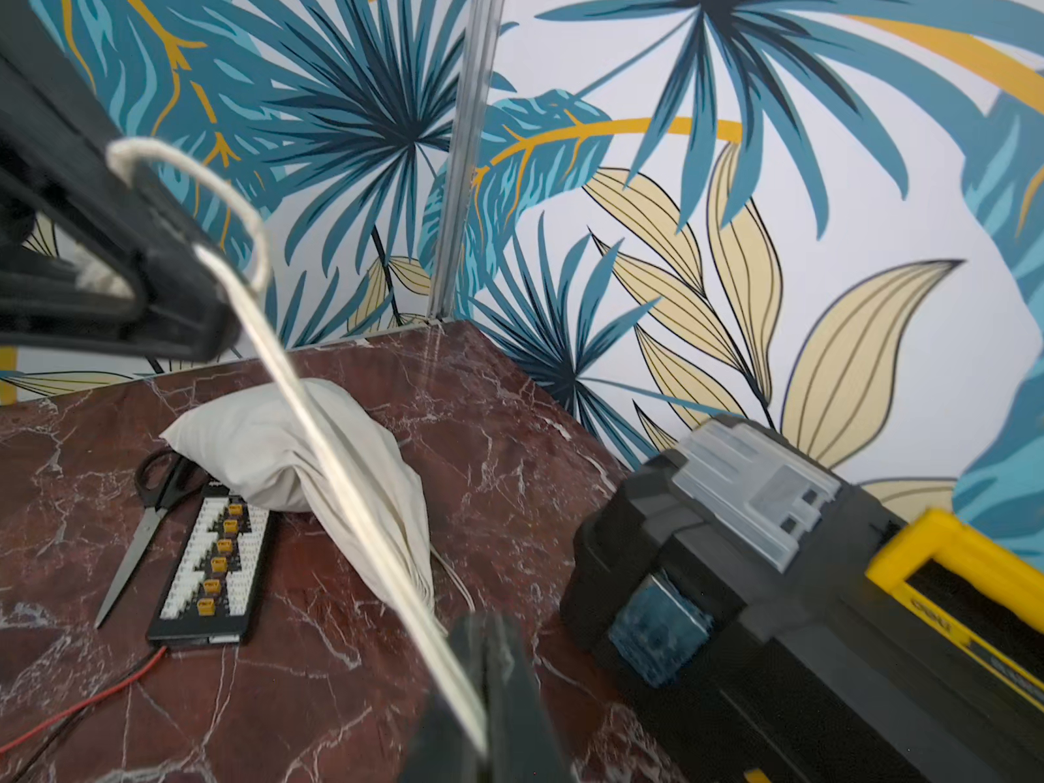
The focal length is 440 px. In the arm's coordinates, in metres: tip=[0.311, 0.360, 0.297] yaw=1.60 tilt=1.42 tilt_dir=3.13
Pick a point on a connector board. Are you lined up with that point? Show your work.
Connector board: at (214, 563)
Spot straight below the gripper: (484, 635)
Offset right in the picture ≈ -0.168 m
Offset up in the picture ≈ 0.167 m
Picture right, in the arm's axes = (cos(yaw), sin(yaw)) = (cos(1.60), sin(1.60)) = (-0.029, 1.000)
Picture up, in the arm's axes = (-sin(yaw), cos(yaw)) = (-1.000, -0.029)
Move = offset right × picture right + offset up × picture up = -0.168 × (-0.029, 1.000) + 0.167 × (-1.000, -0.029) = (-0.162, -0.173) m
Target = tip + move = (0.311, 0.360) + (-0.162, -0.173) = (0.149, 0.187) m
Length of the move = √((-0.162)² + (-0.173)²) = 0.237 m
Lined up (within 0.02 m)? 0.237 ≥ 0.02, so no
